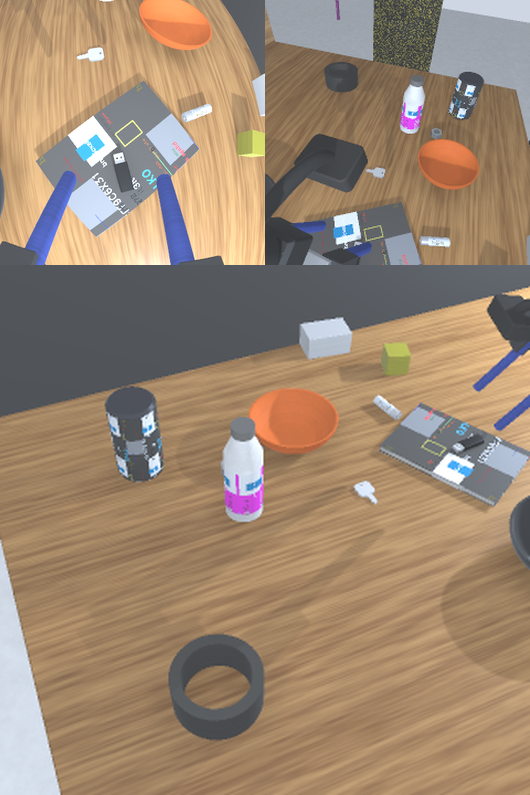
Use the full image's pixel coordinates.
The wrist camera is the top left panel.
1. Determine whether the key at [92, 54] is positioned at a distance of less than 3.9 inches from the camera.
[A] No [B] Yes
[A] No
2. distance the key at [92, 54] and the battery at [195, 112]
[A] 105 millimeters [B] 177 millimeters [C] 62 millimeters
[B] 177 millimeters
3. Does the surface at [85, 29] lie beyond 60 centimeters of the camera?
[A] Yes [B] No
[B] No
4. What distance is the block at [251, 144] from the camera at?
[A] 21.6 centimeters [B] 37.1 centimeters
[A] 21.6 centimeters
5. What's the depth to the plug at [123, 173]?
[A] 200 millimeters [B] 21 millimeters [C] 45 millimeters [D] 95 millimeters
[A] 200 millimeters
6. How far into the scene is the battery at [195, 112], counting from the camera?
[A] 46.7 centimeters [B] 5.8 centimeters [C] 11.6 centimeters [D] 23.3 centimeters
[D] 23.3 centimeters
